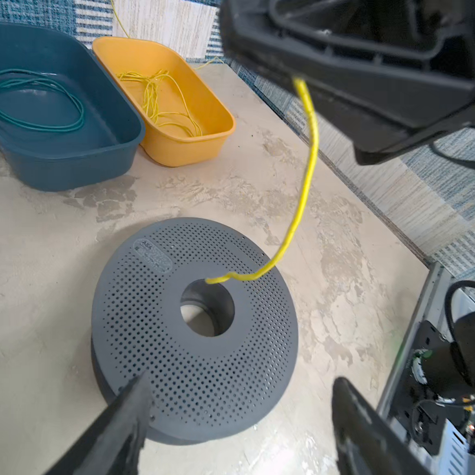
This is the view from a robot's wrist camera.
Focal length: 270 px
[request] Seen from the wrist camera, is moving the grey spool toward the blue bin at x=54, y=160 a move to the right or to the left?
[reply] Left
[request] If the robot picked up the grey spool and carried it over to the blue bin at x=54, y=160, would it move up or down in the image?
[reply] Up
